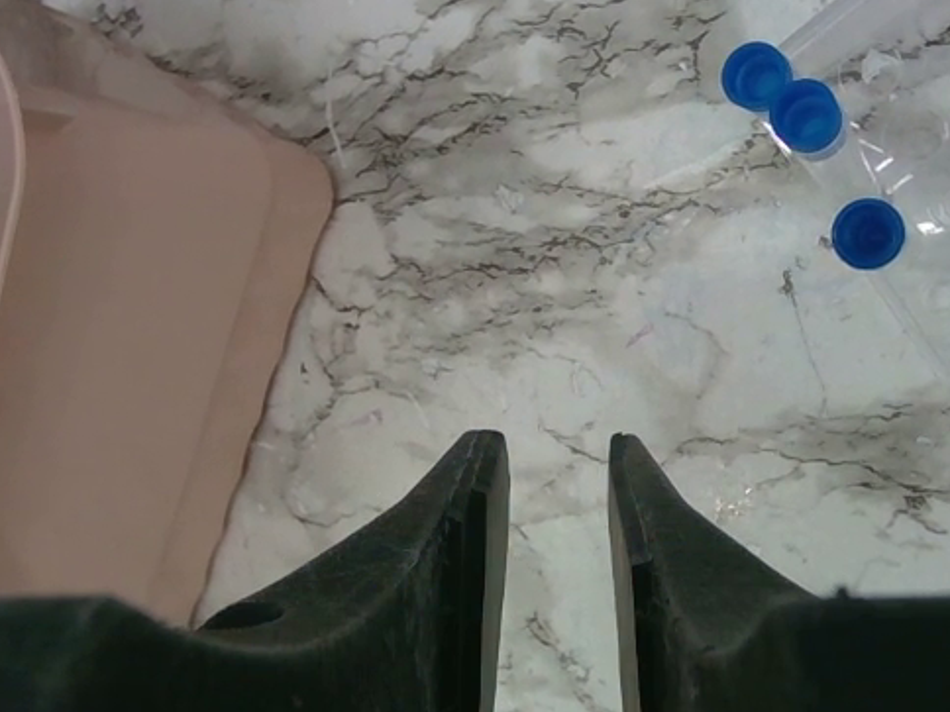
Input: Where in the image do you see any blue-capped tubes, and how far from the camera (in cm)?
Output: (809, 112), 16.0 centimeters
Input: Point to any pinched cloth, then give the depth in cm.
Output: pinched cloth not visible
